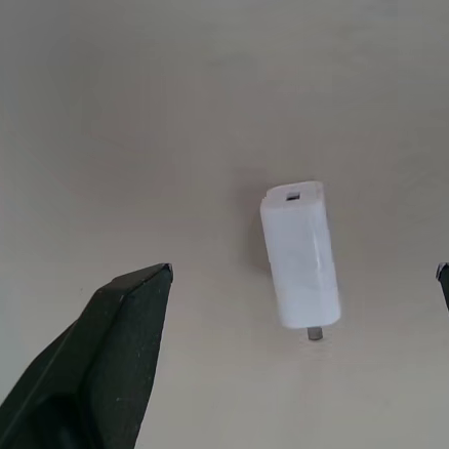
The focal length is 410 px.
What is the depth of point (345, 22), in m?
0.136
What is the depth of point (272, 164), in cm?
15.7
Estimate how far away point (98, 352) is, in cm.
6.2
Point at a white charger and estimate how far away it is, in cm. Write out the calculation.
Position in the image: (299, 253)
Edges: (268, 262), (331, 252)
Apparent size = √((331 - 268)² + (262 - 252)²) = 64 px
Actual size ≈ 2.2 cm
Depth = focal length · actual size / apparent size = 410 · 2.2 / 64 = 14.1 cm
